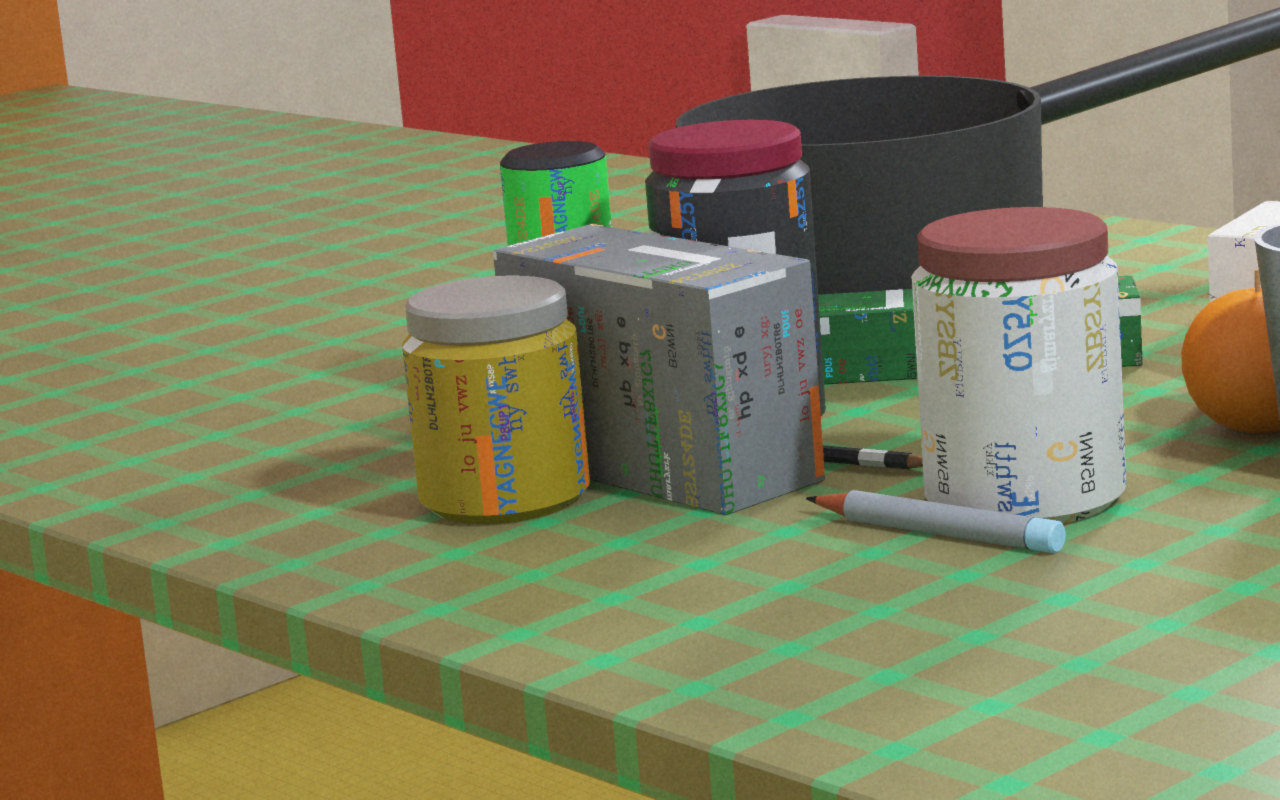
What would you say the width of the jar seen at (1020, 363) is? Just about 0.3 feet.
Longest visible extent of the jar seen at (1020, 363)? Around 0.4 feet long.
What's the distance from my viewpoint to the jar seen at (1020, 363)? Looks like 4.1 feet.
